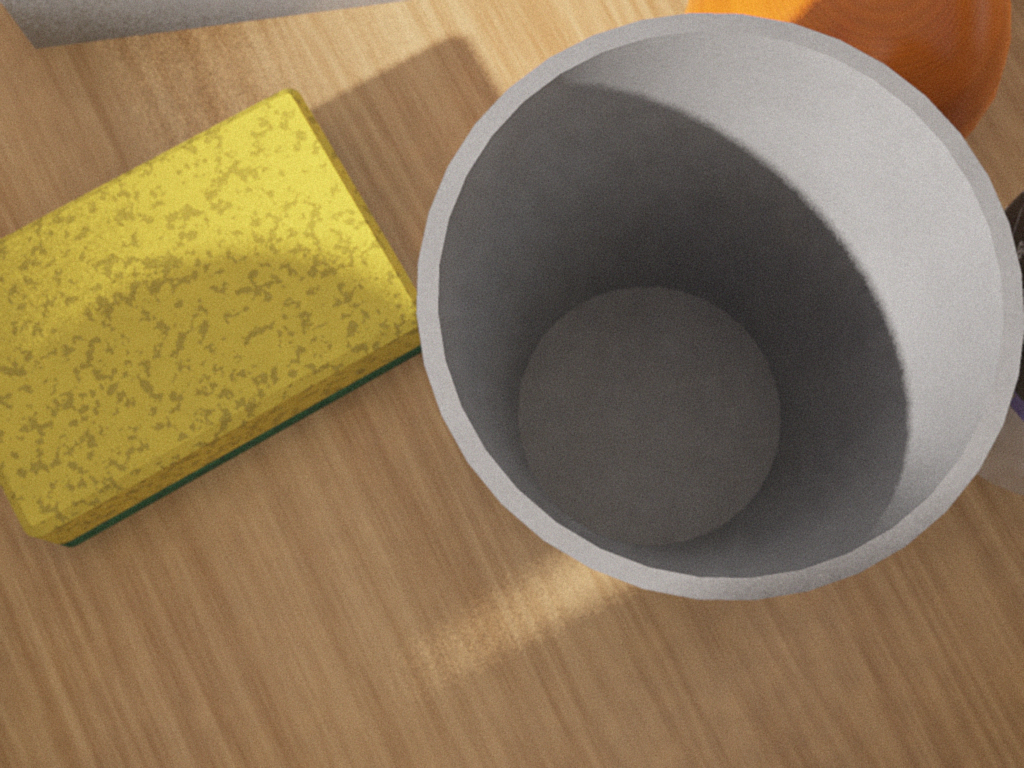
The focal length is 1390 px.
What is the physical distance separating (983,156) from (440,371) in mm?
166

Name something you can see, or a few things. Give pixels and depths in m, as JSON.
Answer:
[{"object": "sponge", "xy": [188, 318], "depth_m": 0.271}]

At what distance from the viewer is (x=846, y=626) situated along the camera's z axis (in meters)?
0.285

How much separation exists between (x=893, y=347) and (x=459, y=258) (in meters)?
0.077

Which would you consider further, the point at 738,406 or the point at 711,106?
the point at 738,406

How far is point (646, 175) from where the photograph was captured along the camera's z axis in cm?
24.7

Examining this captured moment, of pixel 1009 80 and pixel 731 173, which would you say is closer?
pixel 731 173

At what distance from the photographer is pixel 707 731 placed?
0.919ft

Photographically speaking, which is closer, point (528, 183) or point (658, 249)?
point (528, 183)

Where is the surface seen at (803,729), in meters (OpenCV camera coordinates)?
(0.059, 0.070, 0.280)

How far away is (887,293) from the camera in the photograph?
23.5cm

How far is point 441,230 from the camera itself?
0.200 meters

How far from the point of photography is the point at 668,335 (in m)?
0.293

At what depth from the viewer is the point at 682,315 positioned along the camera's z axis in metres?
0.294

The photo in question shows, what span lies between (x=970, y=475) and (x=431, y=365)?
0.252 ft

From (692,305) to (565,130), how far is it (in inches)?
3.23

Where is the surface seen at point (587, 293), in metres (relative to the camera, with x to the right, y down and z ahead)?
(0.016, -0.019, 0.290)

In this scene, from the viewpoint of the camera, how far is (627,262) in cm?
28.2
